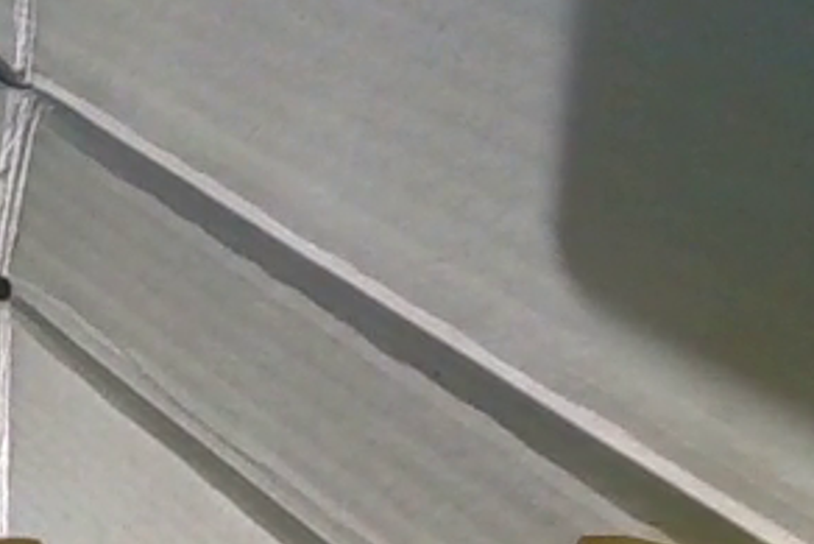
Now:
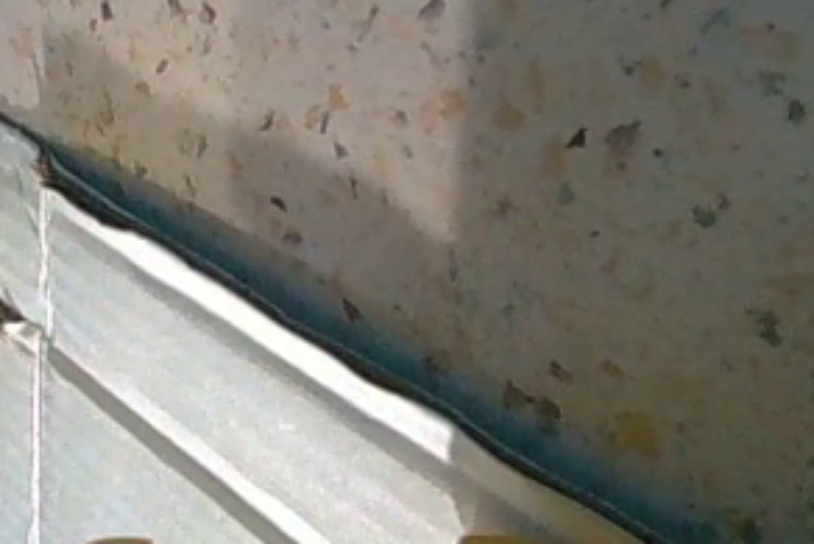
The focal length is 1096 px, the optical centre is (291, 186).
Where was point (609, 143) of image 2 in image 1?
moved
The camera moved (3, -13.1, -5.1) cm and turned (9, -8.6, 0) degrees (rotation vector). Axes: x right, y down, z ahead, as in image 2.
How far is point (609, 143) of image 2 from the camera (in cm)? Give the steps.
Same point in image 1: it moved, so can't triangulate
Depth by eye ~ 8.2 cm
